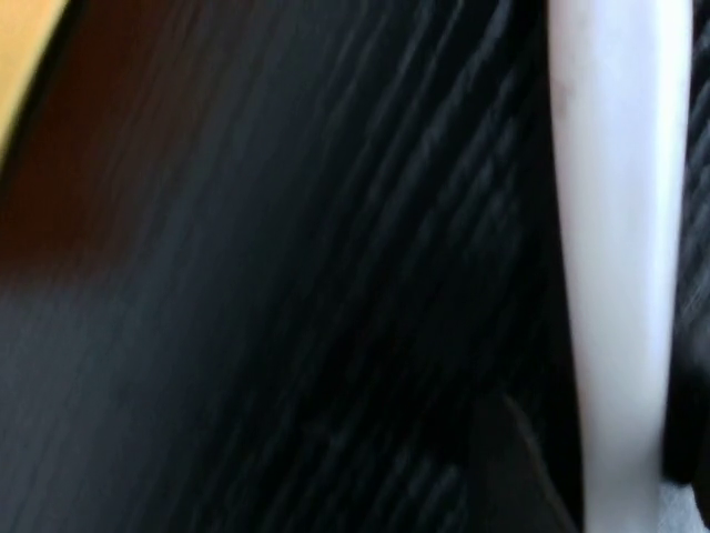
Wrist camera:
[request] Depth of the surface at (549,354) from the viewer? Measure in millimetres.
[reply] about 124 millimetres
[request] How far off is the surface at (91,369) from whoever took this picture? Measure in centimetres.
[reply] about 13.8 centimetres
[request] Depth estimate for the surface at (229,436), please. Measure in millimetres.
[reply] about 136 millimetres
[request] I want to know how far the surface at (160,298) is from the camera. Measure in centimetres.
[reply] about 13.4 centimetres
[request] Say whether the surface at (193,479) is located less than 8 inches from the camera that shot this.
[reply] yes
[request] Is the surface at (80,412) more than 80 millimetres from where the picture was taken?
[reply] yes
